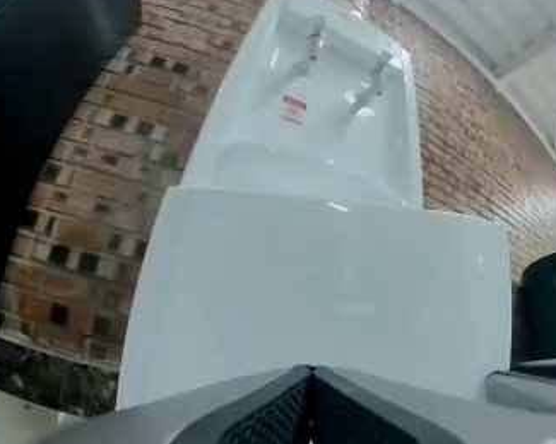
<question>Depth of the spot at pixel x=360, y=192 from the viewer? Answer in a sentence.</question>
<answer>From the look of it, the spot at pixel x=360, y=192 is 250 mm from the camera.</answer>
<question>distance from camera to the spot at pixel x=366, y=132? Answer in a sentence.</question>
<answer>The range from the camera to the spot at pixel x=366, y=132 is 361 mm.</answer>
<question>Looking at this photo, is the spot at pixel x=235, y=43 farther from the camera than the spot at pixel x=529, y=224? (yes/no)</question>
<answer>no</answer>
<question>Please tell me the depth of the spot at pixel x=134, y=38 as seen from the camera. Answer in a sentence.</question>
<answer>Measured from the camera, the spot at pixel x=134, y=38 is 678 mm away.</answer>
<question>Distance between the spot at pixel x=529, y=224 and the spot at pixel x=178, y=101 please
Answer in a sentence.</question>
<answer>The Euclidean distance from the spot at pixel x=529, y=224 to the spot at pixel x=178, y=101 measures 2111 mm.</answer>
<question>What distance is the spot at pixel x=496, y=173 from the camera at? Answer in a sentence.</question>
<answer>The spot at pixel x=496, y=173 has a depth from the camera of 1260 mm.</answer>
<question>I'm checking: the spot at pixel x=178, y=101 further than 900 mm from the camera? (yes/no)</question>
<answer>no</answer>
